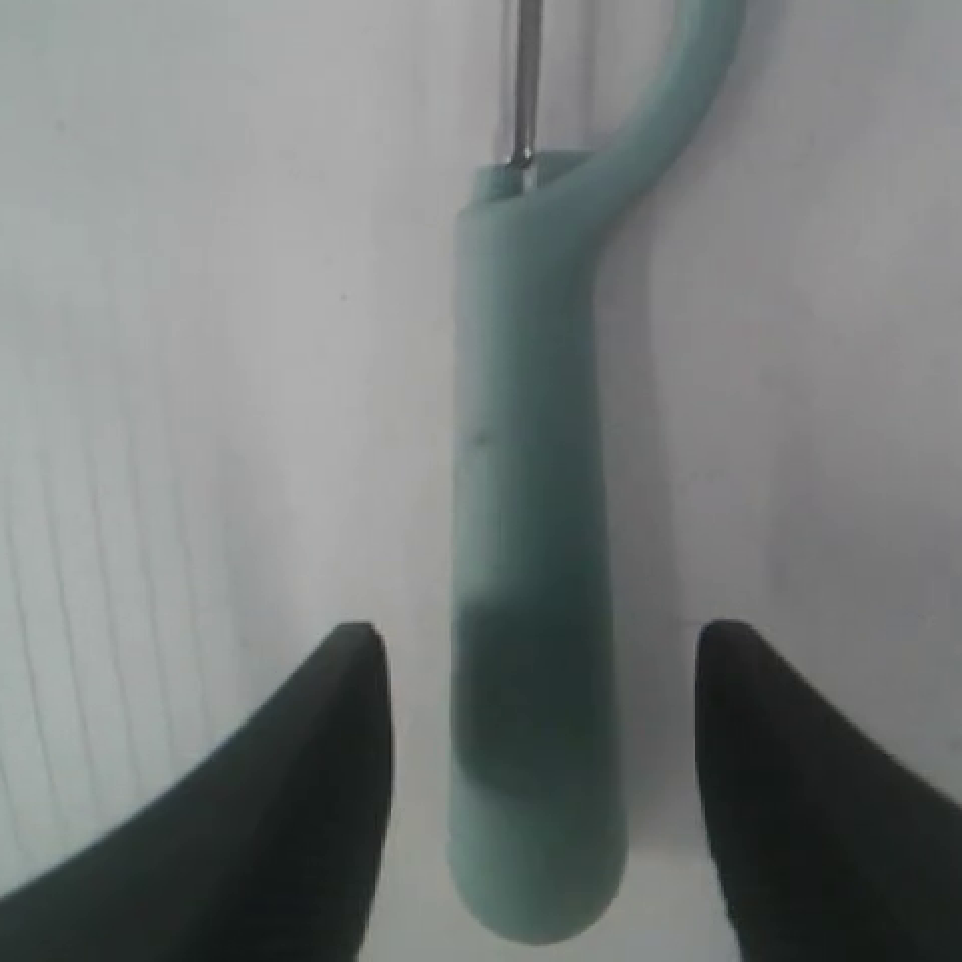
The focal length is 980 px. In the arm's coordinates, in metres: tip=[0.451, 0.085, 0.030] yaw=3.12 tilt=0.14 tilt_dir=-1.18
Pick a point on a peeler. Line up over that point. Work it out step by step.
Peeler: pixel (530, 504)
Going straight down, the gripper lands at: (545, 689)
Gap right in the image ≈ -0.003 m
Gap up in the image ≈ 0.024 m
Image right, in the arm's axes = (cos(yaw), sin(yaw)) = (cos(3.12), sin(3.12)) = (-1.000, 0.022)
Image up, in the arm's axes = (-sin(yaw), cos(yaw)) = (-0.022, -1.000)
Move = gap right · image right + gap up · image up = -0.003 · (-1.000, 0.022) + 0.024 · (-0.022, -1.000) = (0.002, -0.024) m
New position = tip + move = (0.451, 0.085) + (0.002, -0.024) = (0.453, 0.061) m
Length of the move = √(0.002² + (-0.024)²) = 0.024 m
Lined up already (within 0.02 m)? 0.024 ≥ 0.02, so no
